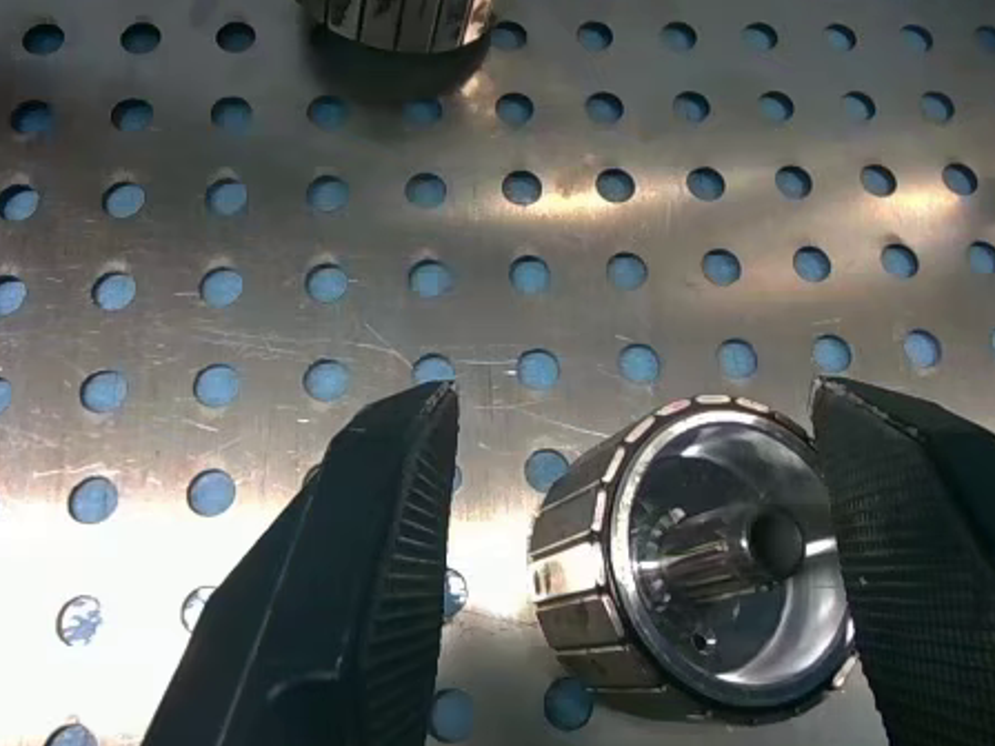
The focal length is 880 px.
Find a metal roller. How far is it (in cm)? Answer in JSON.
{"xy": [698, 551], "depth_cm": 10.8}
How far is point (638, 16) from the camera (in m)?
0.185
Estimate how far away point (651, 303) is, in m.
0.159
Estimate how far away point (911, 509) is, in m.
0.078
